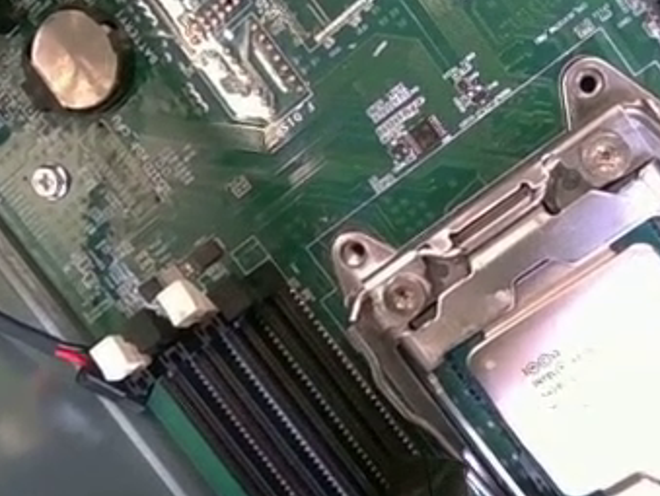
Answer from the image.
**Question:** what is distance between point <363, 386> and the green motherboard located at <388, 22>
Use centimetres.
**Answer:** Between point <363, 386> and the green motherboard located at <388, 22>, the distance is 7.5 centimeters.

**Question:** For the log: distance between the metal-framed socket located at <415, 292> and the cpu located at <629, 372>, in centimetres?
**Answer:** Straight-line distance, the metal-framed socket located at <415, 292> to the cpu located at <629, 372>: 4.4 centimeters.

**Question:** What's the as-the-crow-flies distance from point <164, 57> to point <598, 269>, in centimetres?
**Answer:** Straight-line distance, point <164, 57> to point <598, 269>: 9.7 centimeters.

**Question:** Work out how far the cpu located at <629, 372> is from the camera's viewpoint. Use centimetres.
**Answer:** The cpu located at <629, 372> lies at roughly 14.3 centimeters from the camera.

**Question:** Judging from the image, how far is point <637, 403> from point <575, 170>, in centimetres?
**Answer:** Taking depth into account, point <637, 403> and point <575, 170> are 4.6 centimeters apart.

